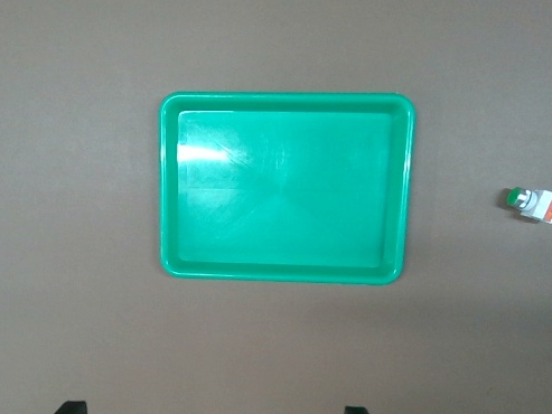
the green tray located at (286, 185) broader than 7 inches
True or false?
true
